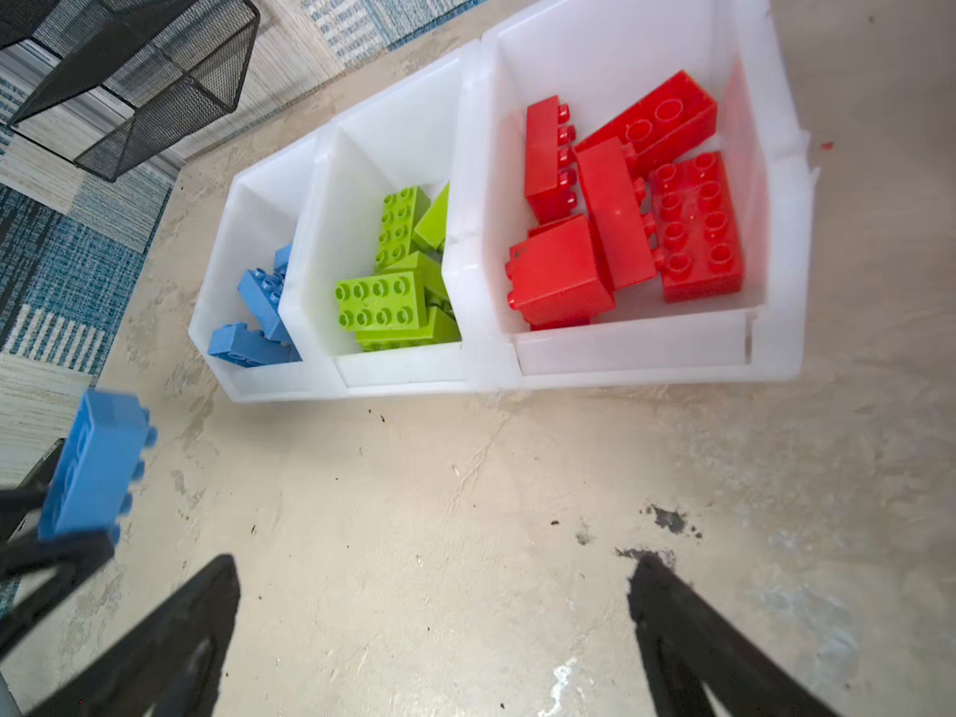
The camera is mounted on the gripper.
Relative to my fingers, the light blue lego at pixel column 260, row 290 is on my left.
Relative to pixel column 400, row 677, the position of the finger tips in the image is higher.
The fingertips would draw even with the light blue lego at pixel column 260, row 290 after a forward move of 9.8 inches.
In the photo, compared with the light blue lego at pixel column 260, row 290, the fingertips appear lower.
